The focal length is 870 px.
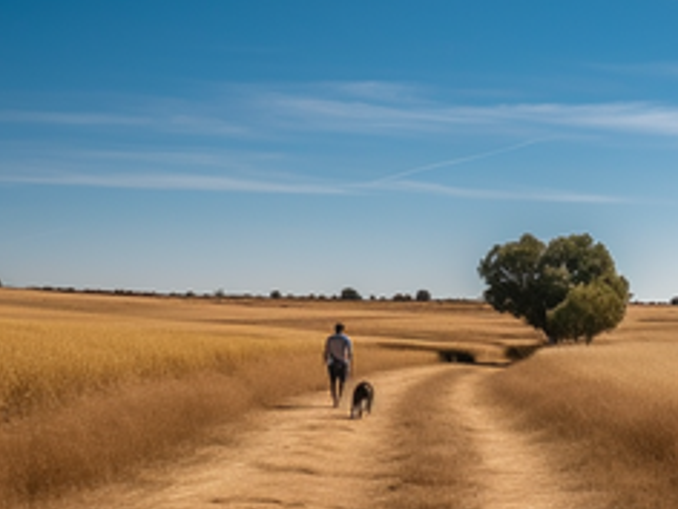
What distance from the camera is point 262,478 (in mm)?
11678

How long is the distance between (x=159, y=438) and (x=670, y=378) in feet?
39.4

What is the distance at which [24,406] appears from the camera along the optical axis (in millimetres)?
16528

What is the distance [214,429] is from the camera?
16451mm

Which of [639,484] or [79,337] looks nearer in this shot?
[639,484]

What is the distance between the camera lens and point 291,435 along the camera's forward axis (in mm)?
16259

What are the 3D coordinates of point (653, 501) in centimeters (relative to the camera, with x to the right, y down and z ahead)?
(349, 277, 916)

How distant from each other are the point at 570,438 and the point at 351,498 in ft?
18.7

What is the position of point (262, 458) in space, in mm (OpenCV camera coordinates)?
(-1054, 3060, 13438)

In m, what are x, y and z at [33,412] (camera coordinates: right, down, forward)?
(-4.84, 2.60, 15.51)

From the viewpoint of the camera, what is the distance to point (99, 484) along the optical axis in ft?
36.8

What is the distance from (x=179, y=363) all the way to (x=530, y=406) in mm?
10507

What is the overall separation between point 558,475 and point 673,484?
2.50 meters

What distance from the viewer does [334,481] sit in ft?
39.0

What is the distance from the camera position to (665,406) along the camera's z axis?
45.8ft

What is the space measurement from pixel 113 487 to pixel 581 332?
5881 centimetres

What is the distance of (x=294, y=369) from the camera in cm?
2933

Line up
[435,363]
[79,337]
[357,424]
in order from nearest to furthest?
[357,424] → [79,337] → [435,363]

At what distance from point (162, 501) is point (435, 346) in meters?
56.6

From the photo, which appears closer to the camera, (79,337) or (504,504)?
(504,504)

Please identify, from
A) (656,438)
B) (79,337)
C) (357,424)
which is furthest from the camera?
(79,337)

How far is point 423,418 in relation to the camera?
19342 millimetres

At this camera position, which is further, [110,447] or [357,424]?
[357,424]
